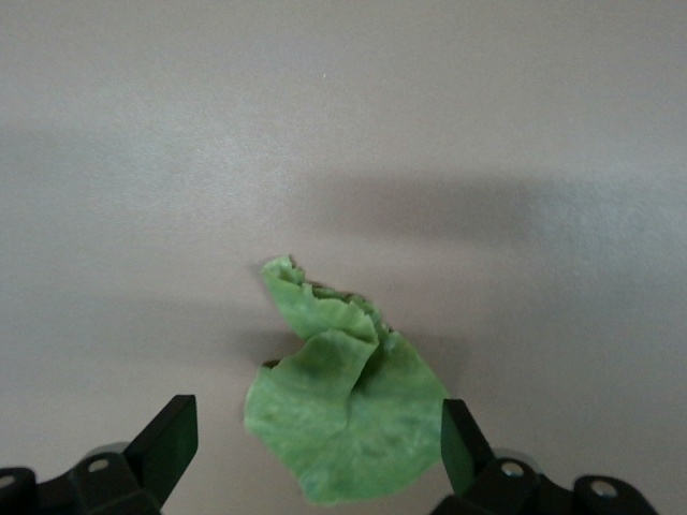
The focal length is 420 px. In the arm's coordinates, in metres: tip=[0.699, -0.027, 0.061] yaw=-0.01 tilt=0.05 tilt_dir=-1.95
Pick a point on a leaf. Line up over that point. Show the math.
Leaf: at (341, 402)
Spot straight below the gripper: (328, 370)
Offset right in the image ≈ 0.006 m
Offset up in the image ≈ -0.021 m
Image right, in the arm's axes = (cos(yaw), sin(yaw)) = (cos(-0.01), sin(-0.01)) = (1.000, -0.010)
Image up, in the arm's axes = (-sin(yaw), cos(yaw)) = (0.010, 1.000)
Move = offset right · image right + offset up · image up = 0.006 · (1.000, -0.010) + (-0.021) · (0.010, 1.000) = (0.006, -0.021) m
New position = tip + move = (0.699, -0.027) + (0.006, -0.021) = (0.705, -0.048) m
Length of the move = √(0.006² + (-0.021)²) = 0.022 m
Lined up already (within 0.02 m)? 0.022 ≥ 0.02, so no
